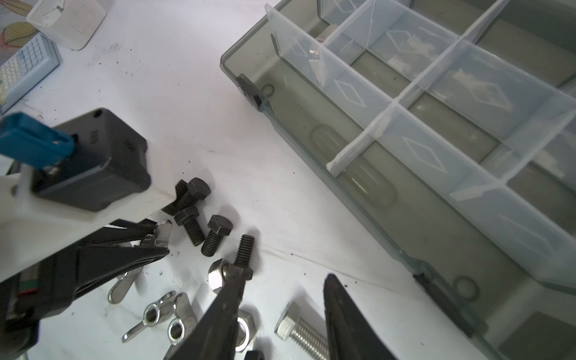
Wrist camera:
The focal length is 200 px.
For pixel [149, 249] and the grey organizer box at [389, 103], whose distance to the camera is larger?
pixel [149, 249]
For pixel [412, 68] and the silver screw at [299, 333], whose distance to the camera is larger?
pixel [412, 68]
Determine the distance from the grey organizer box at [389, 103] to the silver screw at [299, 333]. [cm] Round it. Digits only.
17
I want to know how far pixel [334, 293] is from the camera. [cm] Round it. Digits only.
8
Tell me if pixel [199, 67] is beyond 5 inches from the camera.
yes
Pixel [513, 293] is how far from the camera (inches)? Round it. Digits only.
6
